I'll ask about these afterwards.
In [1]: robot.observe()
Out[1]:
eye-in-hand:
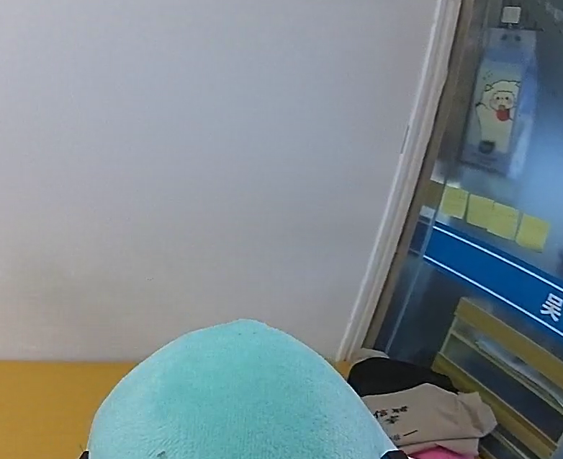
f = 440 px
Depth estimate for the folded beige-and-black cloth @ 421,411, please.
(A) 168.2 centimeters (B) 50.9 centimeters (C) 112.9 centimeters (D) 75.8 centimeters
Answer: D
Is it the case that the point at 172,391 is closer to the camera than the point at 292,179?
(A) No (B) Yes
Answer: B
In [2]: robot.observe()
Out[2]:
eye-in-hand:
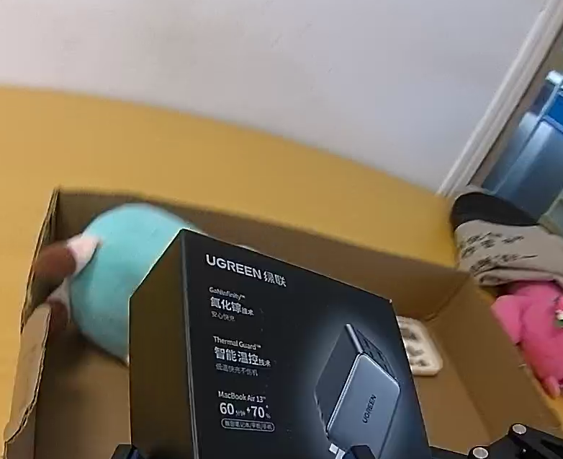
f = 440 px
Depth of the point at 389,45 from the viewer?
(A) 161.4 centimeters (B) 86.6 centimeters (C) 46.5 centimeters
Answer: B
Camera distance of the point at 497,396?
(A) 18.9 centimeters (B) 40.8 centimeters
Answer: B
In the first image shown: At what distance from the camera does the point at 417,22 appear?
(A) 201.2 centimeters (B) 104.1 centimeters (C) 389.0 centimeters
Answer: B
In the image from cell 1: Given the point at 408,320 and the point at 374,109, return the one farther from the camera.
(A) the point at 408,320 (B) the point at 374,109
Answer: A
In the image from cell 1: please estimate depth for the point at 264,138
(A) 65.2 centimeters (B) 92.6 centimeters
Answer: B
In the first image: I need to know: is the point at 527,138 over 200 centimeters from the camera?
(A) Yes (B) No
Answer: B
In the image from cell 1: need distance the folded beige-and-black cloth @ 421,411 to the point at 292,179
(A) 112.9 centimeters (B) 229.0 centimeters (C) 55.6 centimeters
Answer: C
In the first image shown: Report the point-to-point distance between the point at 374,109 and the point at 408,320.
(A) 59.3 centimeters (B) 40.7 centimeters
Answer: A
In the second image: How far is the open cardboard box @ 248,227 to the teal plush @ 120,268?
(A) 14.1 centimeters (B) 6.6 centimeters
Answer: A
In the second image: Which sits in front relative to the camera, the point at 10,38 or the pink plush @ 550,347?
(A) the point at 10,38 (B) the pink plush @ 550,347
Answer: B
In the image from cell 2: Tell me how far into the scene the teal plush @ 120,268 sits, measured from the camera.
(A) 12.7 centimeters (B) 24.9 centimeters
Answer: B
